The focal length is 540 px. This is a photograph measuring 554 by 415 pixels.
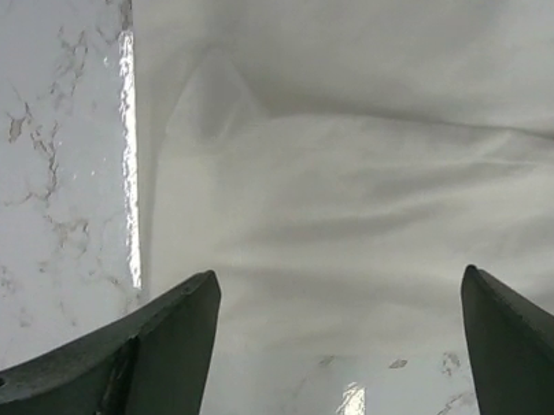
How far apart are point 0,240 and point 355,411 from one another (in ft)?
0.729

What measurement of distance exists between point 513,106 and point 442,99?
4.0cm

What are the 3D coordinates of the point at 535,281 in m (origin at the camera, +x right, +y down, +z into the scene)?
(0.158, 0.045, 0.311)

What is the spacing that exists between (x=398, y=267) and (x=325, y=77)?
0.114 metres

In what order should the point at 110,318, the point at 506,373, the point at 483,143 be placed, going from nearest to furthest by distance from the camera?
the point at 506,373, the point at 483,143, the point at 110,318

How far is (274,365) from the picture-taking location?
316 mm

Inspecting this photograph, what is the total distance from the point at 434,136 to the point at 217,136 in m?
0.110

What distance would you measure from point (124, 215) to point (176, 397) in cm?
17.4

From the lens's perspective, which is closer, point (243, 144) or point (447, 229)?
point (243, 144)

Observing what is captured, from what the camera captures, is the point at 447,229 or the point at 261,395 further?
the point at 261,395

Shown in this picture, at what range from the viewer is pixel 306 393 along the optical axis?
0.325 meters

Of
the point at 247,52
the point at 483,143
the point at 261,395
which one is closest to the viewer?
the point at 247,52

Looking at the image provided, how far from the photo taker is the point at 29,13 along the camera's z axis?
24.3 cm

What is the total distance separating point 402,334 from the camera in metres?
0.316

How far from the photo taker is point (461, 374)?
1.085 feet

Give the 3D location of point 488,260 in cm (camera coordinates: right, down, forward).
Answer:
(12.4, 3.1, 30.3)

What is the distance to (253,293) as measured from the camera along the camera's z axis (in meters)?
0.298

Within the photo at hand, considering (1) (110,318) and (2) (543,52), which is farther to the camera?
(1) (110,318)

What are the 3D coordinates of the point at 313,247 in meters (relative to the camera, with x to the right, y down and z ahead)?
(0.020, 0.022, 0.291)

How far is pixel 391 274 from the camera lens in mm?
301

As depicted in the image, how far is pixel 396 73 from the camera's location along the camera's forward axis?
26.2cm

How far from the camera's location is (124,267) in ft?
0.941

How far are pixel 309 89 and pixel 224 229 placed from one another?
0.275 feet
